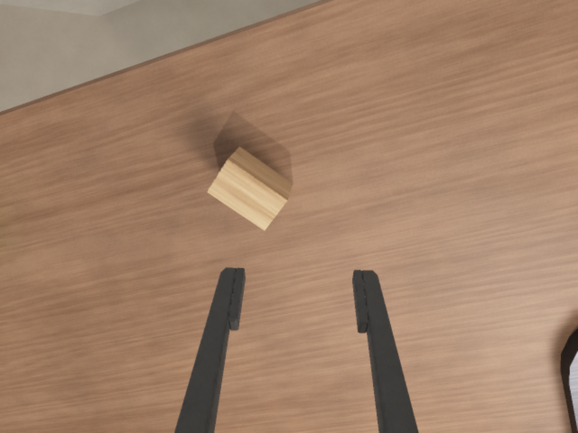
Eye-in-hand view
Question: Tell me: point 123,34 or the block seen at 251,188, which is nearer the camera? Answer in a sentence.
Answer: That would be the block seen at 251,188.

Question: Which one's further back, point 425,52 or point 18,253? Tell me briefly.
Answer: Point 18,253, by depth.

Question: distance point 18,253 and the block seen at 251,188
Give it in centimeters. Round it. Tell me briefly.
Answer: Around 17 cm, point to point.

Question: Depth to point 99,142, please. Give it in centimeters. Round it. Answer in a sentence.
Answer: I'd estimate 22 cm.

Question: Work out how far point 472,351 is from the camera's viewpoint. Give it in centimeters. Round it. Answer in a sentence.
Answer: It's roughly 25 cm from the lens.

